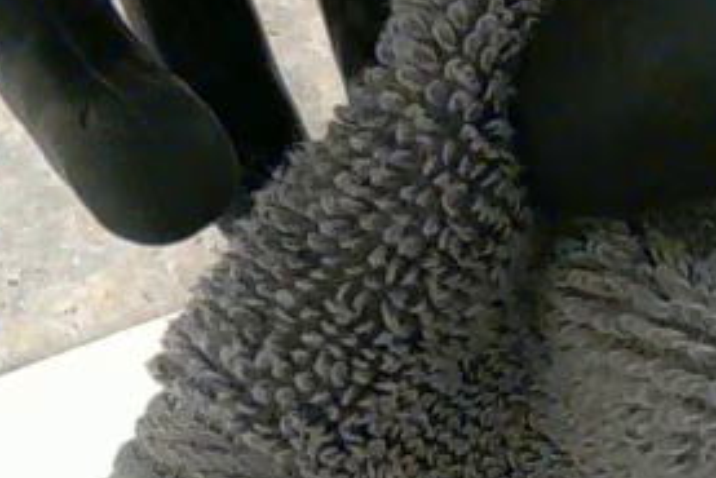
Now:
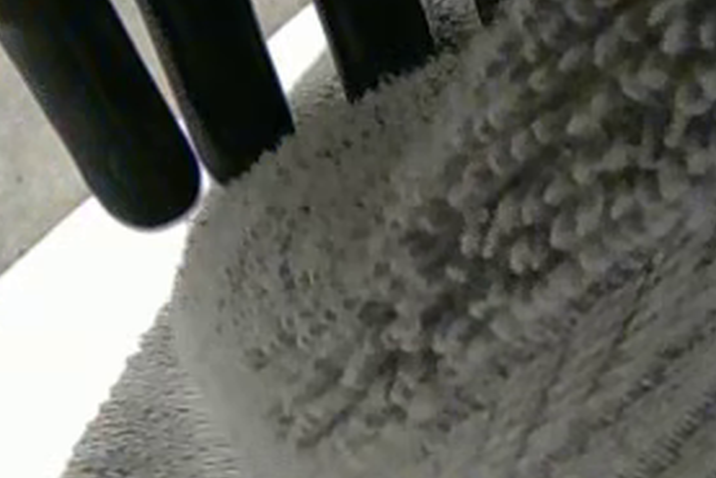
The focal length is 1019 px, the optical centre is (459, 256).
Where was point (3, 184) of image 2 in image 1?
out of view
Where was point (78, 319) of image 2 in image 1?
out of view
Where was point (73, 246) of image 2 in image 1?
out of view
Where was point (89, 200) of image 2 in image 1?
out of view
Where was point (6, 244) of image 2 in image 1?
out of view
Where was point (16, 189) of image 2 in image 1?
out of view
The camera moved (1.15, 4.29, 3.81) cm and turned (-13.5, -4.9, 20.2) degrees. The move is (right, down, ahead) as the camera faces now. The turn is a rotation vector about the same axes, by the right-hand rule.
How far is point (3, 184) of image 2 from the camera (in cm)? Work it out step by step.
Match in image 1: out of view, so can't triangulate
Depth by eye ≈ 56.4 cm
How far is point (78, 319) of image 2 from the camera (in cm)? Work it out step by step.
Match in image 1: out of view, so can't triangulate
Depth by eye ≈ 44.1 cm
